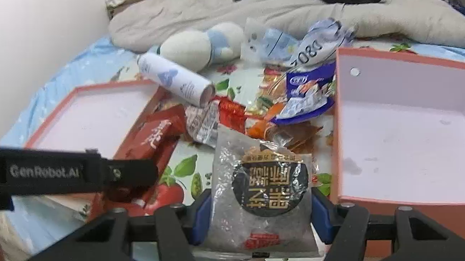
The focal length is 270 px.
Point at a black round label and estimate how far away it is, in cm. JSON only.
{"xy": [263, 185], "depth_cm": 12.8}
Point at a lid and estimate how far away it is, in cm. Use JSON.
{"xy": [91, 95], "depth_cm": 64.8}
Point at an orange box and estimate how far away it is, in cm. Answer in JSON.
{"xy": [435, 206], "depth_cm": 19.1}
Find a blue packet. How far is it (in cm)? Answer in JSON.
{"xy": [306, 95], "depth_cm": 43.6}
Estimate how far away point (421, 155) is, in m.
0.388
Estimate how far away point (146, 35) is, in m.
0.819
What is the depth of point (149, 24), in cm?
95.6
